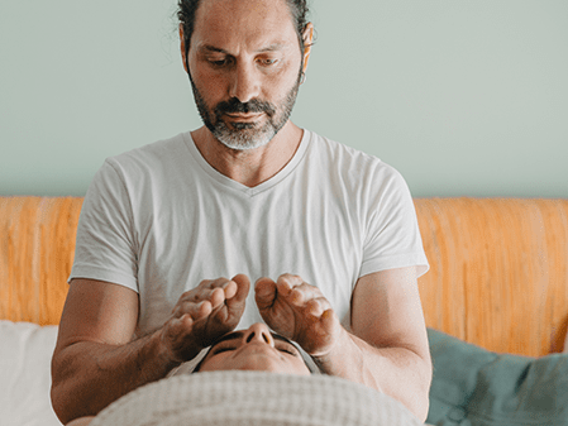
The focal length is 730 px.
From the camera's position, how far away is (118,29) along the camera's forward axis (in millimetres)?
2352

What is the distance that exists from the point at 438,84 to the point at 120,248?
4.82ft

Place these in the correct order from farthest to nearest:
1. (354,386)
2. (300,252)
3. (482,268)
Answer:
(482,268)
(300,252)
(354,386)

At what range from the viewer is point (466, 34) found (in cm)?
242

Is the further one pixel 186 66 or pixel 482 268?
pixel 482 268

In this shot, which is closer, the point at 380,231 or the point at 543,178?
the point at 380,231

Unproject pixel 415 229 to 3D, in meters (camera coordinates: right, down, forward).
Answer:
(0.25, 0.03, 1.39)

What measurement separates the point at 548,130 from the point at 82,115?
1.53 m

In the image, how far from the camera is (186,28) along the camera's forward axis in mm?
1349

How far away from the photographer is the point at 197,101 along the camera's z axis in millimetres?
1298

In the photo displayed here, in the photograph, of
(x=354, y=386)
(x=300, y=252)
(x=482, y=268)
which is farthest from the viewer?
(x=482, y=268)

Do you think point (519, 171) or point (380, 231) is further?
point (519, 171)

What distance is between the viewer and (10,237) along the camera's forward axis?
84.1 inches

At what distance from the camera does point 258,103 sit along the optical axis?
127cm

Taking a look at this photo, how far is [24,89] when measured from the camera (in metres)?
2.33

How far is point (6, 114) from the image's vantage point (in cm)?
234

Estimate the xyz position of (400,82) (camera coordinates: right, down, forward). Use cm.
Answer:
(38, -43, 242)

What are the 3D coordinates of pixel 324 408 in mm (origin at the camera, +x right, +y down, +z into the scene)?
(47, 226, 830)

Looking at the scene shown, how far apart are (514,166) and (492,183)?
0.09m

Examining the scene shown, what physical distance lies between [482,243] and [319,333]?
1.34 metres

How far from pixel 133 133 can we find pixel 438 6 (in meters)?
1.08

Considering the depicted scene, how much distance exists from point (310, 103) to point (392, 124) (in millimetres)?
283

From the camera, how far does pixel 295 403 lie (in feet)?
2.73
